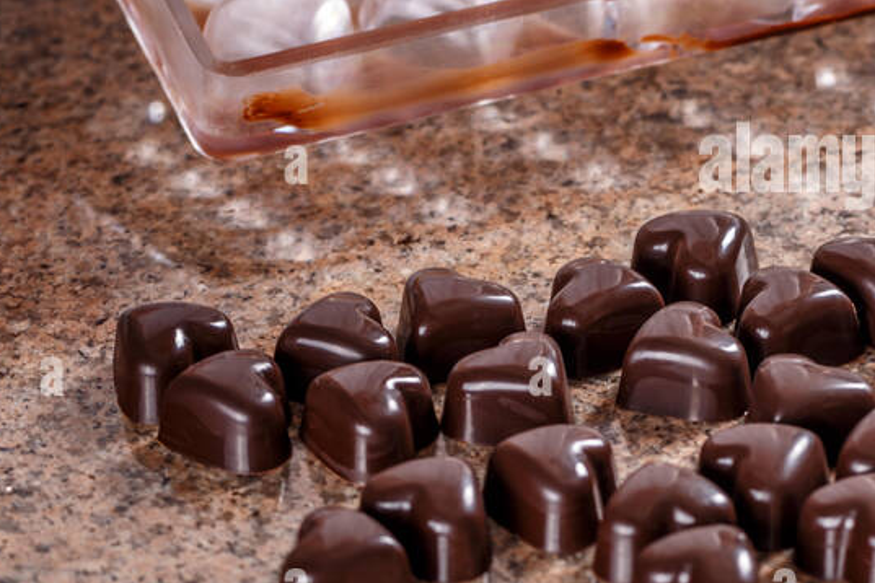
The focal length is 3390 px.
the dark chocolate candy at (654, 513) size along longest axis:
27 mm
